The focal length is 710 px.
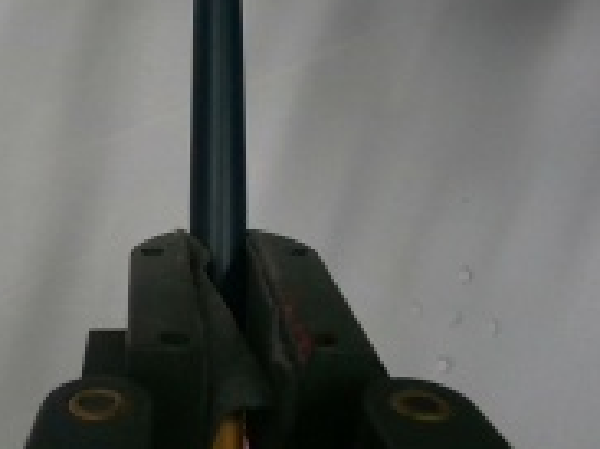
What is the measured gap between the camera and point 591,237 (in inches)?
7.46

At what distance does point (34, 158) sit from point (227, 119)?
0.075 metres

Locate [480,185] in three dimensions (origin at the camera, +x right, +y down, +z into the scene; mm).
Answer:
(42, -9, 184)

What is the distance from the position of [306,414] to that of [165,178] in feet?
0.334

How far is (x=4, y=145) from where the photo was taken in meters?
0.162

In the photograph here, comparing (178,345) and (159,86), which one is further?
(159,86)

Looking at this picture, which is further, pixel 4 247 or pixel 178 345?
pixel 4 247

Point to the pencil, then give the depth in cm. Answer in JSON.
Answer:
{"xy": [214, 63], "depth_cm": 11.0}

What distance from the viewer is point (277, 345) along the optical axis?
8.6 cm

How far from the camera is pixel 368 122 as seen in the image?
17.9 cm

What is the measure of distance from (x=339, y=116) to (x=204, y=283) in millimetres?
87

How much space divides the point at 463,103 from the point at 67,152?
9.6 cm

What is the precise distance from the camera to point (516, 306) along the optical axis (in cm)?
18.5

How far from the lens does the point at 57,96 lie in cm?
16.5

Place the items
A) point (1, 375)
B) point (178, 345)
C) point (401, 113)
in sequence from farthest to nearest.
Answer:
point (401, 113), point (1, 375), point (178, 345)

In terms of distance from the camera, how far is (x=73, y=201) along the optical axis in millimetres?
165

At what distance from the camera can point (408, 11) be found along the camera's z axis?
18.2 cm

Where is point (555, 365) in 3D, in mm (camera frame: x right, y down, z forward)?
(60, 35, 187)
